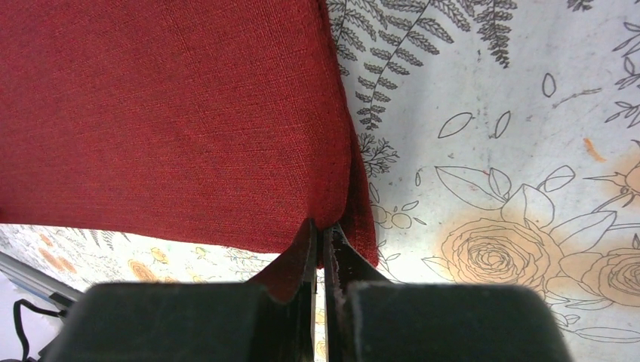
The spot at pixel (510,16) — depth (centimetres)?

8.2 centimetres

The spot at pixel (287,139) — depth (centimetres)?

13.4 centimetres

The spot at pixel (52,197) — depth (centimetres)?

28.5 centimetres

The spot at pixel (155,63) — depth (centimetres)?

14.3 centimetres

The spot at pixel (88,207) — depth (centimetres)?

26.4 centimetres

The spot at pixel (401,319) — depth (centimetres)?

3.2 centimetres

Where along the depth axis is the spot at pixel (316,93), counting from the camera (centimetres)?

11.6 centimetres

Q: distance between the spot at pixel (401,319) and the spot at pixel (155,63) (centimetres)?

15.4 centimetres

